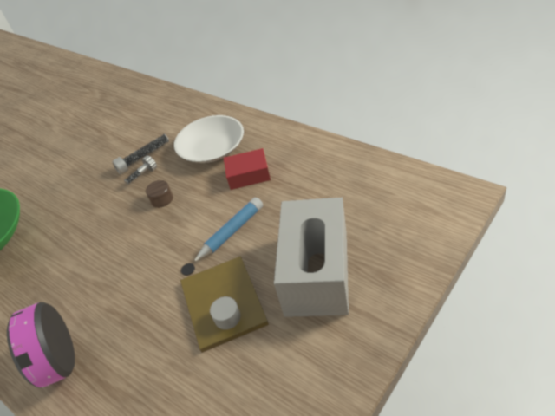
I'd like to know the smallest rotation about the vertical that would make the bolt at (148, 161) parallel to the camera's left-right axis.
Around 50 degrees
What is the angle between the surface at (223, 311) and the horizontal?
Around 0 degrees
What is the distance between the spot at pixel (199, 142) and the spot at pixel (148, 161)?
Around 87 millimetres
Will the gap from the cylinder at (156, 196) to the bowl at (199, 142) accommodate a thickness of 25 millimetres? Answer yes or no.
Yes
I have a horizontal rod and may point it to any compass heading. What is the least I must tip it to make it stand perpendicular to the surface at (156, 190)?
Around 89 degrees
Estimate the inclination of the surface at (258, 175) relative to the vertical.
Around 0 degrees
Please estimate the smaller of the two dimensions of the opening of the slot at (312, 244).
Around 28 millimetres
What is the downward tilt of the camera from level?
Around 46 degrees
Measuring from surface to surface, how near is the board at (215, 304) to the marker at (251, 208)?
Around 19 millimetres
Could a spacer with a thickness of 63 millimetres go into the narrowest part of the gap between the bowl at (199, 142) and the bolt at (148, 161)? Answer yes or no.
No
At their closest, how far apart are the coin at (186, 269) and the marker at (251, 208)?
Around 7 millimetres
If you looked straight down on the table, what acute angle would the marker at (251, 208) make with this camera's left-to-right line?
Around 49 degrees
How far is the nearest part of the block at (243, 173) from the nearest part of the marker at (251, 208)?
Around 39 millimetres
